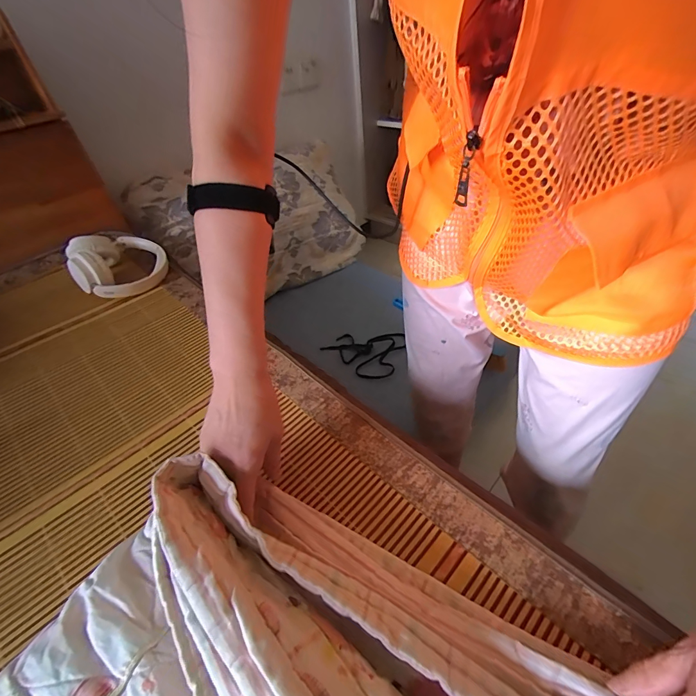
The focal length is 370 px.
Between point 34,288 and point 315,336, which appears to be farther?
point 315,336

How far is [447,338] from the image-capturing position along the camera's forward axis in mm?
521

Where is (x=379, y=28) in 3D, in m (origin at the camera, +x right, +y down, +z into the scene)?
(0.118, -1.189, 1.368)

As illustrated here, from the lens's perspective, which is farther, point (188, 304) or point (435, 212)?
point (188, 304)

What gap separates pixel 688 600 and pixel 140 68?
81.10 inches

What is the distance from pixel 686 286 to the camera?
0.34 metres

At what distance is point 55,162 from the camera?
79.2 centimetres

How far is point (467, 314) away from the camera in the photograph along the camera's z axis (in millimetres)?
492

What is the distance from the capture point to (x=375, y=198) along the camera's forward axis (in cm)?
170.0

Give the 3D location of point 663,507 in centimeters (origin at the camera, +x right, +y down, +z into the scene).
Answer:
(94.8, 47.9, 110.4)

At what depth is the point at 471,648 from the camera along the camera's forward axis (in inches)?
10.91

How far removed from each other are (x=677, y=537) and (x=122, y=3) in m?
2.16

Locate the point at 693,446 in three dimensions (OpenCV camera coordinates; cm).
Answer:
(107.5, 30.6, 114.2)

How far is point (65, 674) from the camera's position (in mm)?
256

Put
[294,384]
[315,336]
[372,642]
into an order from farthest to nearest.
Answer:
[315,336] → [294,384] → [372,642]

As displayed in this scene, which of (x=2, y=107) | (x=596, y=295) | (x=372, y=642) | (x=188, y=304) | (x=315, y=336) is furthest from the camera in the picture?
(x=315, y=336)

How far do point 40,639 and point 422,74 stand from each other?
0.50 meters

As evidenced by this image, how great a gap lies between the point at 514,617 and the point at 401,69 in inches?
69.48

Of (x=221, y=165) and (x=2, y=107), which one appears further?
(x=2, y=107)

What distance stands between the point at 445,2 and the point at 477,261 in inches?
8.32

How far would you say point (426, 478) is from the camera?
0.41 metres

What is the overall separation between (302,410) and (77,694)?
1.018 ft

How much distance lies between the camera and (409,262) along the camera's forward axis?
49.4 centimetres
